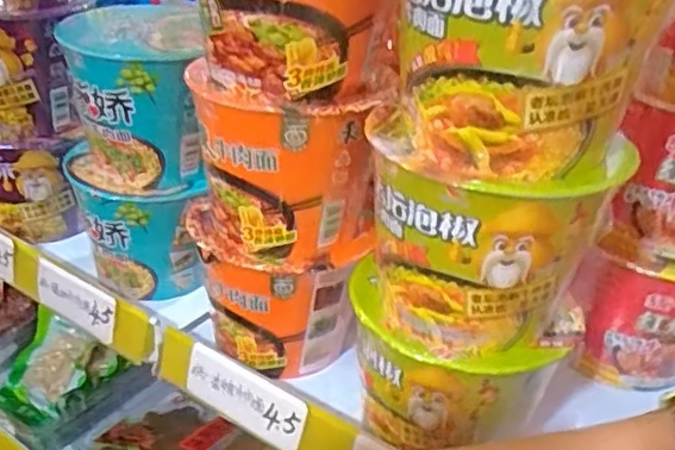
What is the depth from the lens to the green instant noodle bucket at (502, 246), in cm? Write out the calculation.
Opposite edges: (373, 164), (638, 164)
Real size across the view ≈ 14.5 cm
Apparent size = 638 - 373 = 265 px
Focal length ≈ 700 px
Depth = focal length * real size / apparent size = 700 * 14.5 / 265 = 38.3 cm
